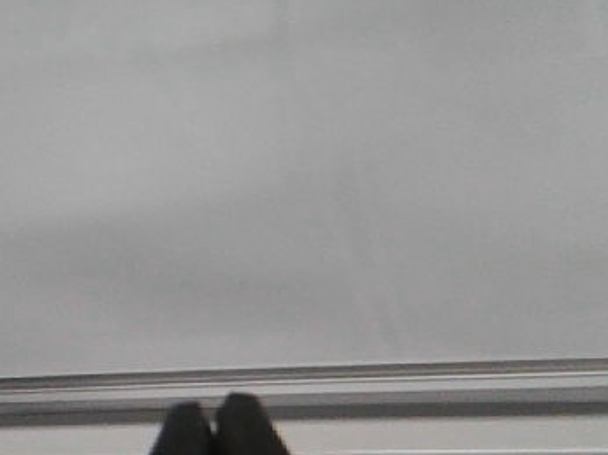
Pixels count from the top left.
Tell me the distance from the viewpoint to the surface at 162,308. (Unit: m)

That's 0.248 m.

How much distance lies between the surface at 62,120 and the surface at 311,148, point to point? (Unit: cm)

That's roughly 5.7 cm.

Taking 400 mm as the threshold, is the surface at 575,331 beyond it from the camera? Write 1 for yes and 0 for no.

0

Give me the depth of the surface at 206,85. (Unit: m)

0.184 m, roughly.

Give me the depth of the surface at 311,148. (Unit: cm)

Its depth is about 19.8 cm.

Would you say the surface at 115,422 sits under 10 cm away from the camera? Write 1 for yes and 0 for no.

0

